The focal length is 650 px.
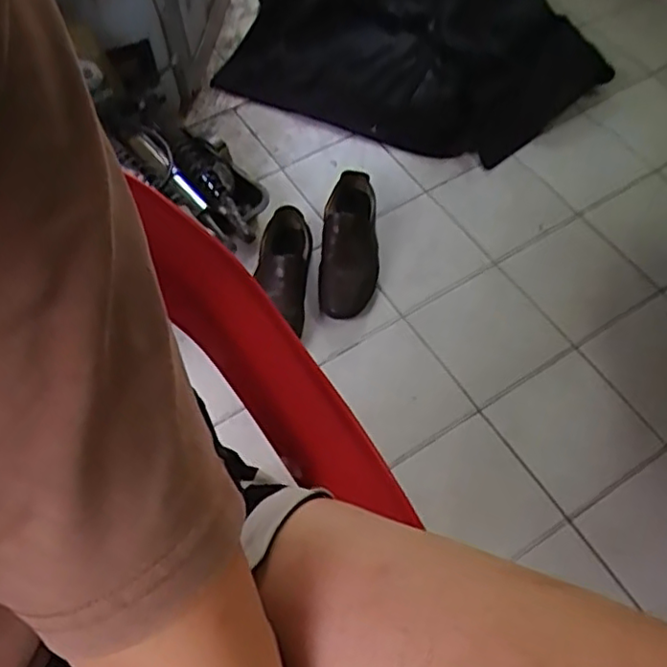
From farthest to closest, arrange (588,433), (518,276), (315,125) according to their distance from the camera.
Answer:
(315,125)
(518,276)
(588,433)

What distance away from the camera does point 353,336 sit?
42.46 inches

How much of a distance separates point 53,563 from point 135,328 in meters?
0.076

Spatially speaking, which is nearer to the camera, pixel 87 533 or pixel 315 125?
pixel 87 533

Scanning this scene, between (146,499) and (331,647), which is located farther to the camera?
(331,647)

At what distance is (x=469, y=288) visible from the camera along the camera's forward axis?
3.680ft

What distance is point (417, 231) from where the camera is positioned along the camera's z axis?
1.187 meters

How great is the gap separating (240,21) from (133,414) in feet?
5.062

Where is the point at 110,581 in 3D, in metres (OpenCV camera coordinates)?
(-0.069, 0.076, 0.198)

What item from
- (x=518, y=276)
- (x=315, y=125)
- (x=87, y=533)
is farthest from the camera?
(x=315, y=125)

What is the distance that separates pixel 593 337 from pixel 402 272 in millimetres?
348

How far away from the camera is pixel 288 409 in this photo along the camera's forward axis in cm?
38.7

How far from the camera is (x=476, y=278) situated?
112.2 cm

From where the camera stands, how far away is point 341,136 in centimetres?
130.6

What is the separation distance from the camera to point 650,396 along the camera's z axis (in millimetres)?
1006

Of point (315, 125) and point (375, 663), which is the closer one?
point (375, 663)

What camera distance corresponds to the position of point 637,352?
1.027 meters

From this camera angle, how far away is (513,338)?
1101 mm

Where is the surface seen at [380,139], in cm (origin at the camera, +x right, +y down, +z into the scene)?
(9.6, -39.3, 130.8)

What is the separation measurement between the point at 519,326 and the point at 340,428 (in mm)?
796

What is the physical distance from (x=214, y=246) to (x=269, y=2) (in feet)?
4.650

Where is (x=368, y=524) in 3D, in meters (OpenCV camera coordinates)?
(0.016, 0.088, 0.297)
